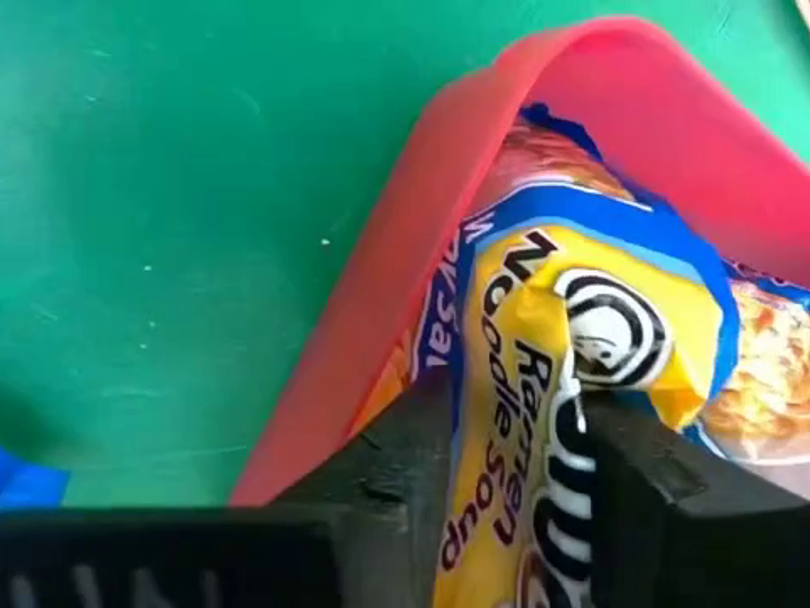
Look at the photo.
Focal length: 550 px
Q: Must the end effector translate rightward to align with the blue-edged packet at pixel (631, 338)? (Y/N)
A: Y
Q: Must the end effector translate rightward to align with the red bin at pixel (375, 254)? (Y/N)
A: N
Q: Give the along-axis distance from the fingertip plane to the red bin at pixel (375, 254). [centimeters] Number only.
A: 3.5
